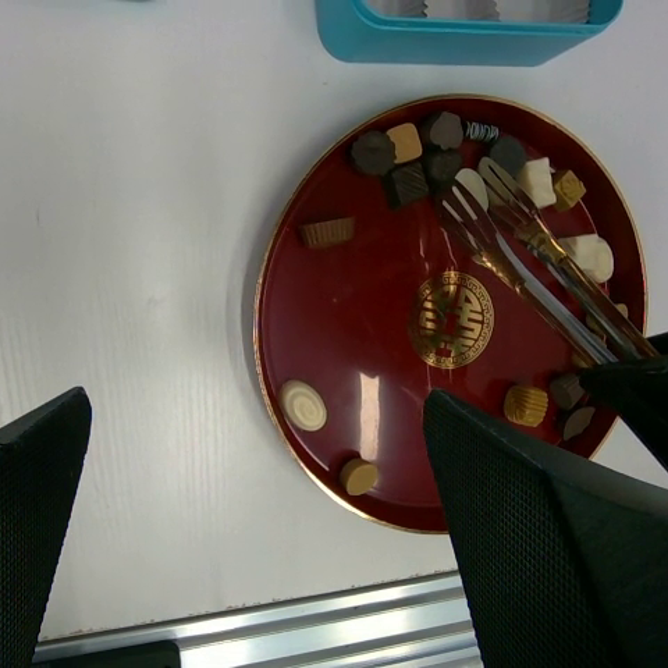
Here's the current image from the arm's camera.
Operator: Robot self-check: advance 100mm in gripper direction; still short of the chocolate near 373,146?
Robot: yes
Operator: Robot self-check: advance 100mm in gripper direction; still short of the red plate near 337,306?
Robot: yes
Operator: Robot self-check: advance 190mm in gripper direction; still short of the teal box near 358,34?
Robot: yes
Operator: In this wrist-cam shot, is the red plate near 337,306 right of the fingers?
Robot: yes
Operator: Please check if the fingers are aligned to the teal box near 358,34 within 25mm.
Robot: no
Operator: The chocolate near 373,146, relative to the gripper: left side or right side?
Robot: Right, as far as I can tell.
